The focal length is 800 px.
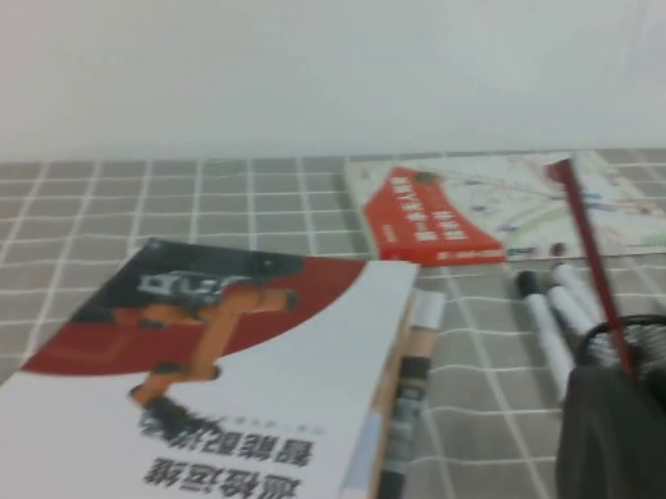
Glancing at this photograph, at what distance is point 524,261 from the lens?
62.2 cm

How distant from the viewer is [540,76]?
797 millimetres

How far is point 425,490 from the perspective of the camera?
16.23 inches

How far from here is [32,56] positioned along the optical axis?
2.441 ft

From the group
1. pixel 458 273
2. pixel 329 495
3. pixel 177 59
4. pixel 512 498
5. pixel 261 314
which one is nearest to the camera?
pixel 329 495

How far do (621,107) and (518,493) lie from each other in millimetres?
525

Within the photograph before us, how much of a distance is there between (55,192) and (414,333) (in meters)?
0.380

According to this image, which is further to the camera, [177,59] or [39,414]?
[177,59]

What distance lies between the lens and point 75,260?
62.0 cm

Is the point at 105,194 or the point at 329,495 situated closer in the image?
the point at 329,495

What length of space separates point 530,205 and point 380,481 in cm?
33.7

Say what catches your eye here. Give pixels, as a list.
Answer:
- pen [588, 245]

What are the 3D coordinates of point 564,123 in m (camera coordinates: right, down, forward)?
(0.233, -0.128, 0.824)

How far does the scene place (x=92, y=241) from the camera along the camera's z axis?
64.7cm

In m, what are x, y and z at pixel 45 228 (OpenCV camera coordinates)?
(-0.238, -0.018, 0.668)

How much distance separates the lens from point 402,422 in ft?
1.492

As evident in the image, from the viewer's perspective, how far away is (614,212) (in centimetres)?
67.0

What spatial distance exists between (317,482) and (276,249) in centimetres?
27.6
